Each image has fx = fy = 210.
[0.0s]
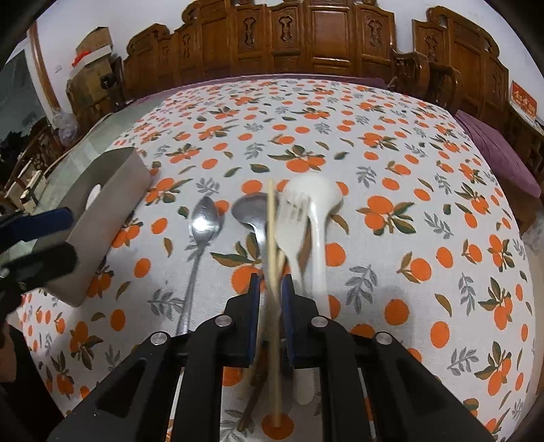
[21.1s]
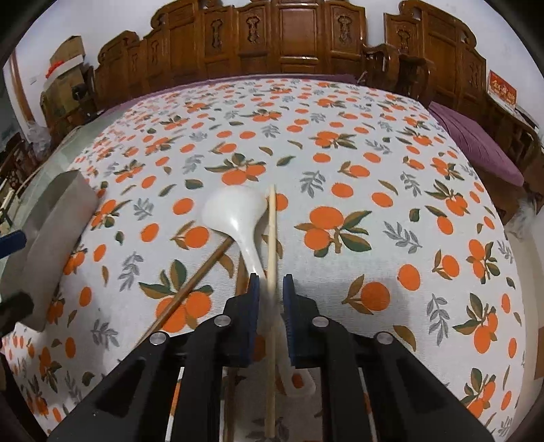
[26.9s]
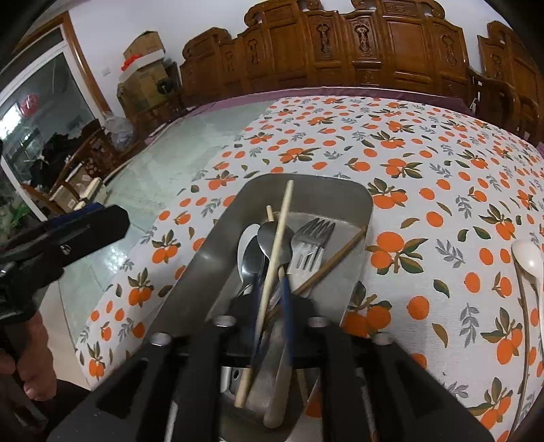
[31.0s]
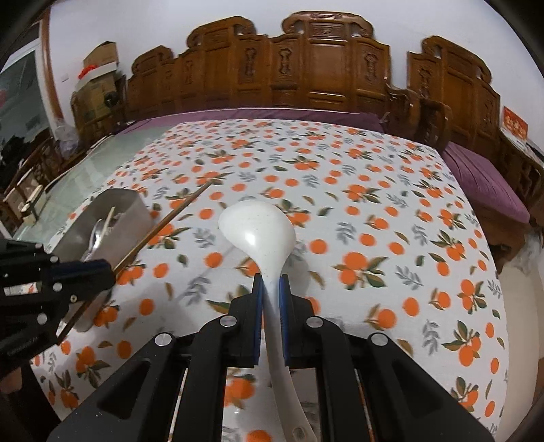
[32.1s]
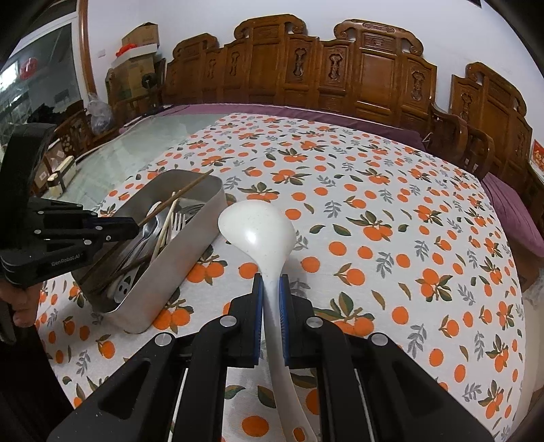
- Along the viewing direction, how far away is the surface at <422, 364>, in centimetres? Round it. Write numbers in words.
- Thirteen centimetres
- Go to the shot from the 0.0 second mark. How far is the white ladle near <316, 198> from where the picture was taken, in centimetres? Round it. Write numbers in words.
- Seventeen centimetres
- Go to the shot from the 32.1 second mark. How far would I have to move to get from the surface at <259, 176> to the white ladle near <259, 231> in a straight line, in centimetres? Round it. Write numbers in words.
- Twenty-four centimetres
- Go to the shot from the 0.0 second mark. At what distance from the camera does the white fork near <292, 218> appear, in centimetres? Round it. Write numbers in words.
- Sixteen centimetres
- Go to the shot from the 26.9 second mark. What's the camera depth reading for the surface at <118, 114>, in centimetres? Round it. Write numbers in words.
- One hundred forty-two centimetres
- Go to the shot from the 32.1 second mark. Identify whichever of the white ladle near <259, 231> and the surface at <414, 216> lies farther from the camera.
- The surface at <414, 216>
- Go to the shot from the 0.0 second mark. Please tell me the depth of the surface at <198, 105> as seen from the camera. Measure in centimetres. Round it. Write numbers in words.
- Forty-two centimetres
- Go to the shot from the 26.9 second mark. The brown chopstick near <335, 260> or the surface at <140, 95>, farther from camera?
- The surface at <140, 95>
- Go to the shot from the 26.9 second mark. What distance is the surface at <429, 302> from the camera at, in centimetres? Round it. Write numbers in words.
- Thirteen centimetres
